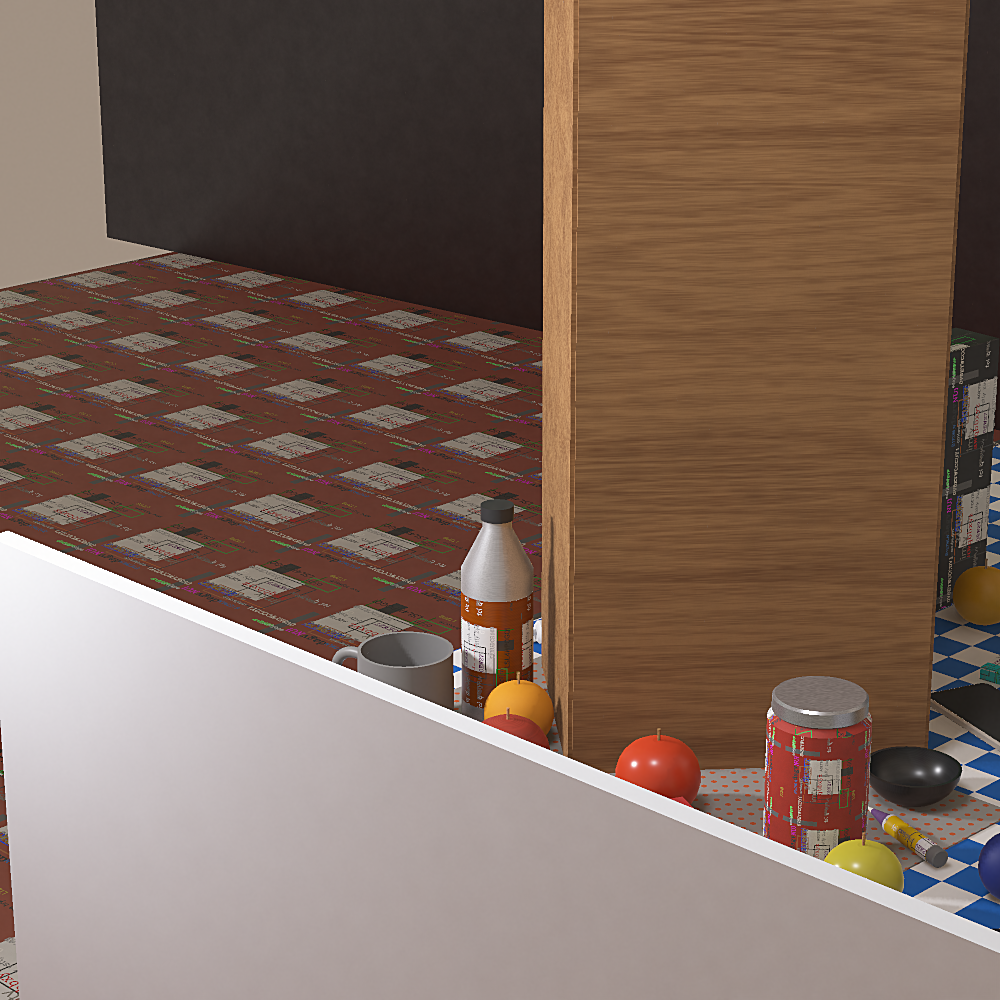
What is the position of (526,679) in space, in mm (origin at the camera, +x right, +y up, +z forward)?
(24, -162, 2375)

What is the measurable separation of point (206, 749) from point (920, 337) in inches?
26.74

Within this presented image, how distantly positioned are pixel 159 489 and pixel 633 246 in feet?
11.461

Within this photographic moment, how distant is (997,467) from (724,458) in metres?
0.967

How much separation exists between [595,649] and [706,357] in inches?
10.66

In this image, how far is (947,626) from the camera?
2605 millimetres

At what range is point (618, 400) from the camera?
217.0 centimetres

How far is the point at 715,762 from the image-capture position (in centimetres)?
228.4

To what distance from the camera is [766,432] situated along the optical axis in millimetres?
2189

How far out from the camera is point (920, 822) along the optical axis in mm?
2187

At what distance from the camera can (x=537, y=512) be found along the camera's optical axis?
5378mm

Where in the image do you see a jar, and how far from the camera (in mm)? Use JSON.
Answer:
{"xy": [817, 764], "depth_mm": 2046}

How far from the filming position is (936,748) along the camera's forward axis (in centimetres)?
233.1

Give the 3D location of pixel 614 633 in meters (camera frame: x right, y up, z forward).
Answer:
(0.097, -0.113, 2.237)

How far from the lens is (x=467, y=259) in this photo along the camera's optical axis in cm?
679.2

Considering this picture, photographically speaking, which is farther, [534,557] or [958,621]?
[534,557]

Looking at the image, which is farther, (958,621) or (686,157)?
(958,621)

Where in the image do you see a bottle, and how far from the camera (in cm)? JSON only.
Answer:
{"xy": [495, 609], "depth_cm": 233.9}

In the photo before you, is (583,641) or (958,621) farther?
(958,621)
